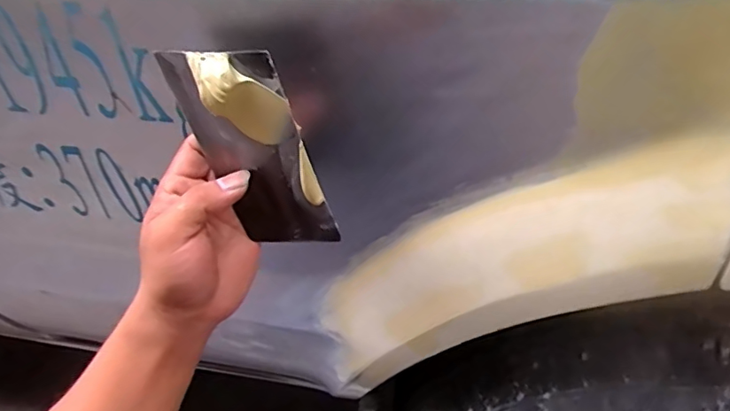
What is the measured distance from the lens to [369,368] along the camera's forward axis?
1.565ft

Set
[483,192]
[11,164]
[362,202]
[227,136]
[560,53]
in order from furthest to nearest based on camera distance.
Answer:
[11,164] → [362,202] → [483,192] → [227,136] → [560,53]

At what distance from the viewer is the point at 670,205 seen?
0.30 meters

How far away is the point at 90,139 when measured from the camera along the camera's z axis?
1.293 ft

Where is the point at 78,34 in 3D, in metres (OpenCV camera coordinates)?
(-0.181, -0.108, 0.331)

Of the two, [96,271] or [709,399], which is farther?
[96,271]

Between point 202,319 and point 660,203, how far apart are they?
28.6 centimetres

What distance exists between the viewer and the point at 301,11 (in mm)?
295

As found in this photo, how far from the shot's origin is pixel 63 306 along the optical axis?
24.00 inches

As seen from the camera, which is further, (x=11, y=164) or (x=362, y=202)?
(x=11, y=164)

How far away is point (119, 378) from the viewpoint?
0.33 m

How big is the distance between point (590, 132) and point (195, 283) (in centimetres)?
24.7

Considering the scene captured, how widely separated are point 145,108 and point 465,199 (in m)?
0.23

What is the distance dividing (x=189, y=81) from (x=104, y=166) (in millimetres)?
159

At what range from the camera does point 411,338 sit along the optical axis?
42.6 centimetres

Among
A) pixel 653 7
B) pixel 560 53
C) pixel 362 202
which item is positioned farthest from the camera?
pixel 362 202

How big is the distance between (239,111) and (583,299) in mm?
247

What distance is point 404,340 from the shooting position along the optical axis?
43.1cm

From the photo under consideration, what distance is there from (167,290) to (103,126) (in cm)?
15.0

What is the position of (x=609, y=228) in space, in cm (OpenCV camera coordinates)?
(14.8, 1.4, 31.7)

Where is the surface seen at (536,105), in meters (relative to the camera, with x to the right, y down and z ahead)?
(0.099, -0.058, 0.303)

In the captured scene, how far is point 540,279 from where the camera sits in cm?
34.8

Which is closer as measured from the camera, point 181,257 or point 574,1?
point 574,1
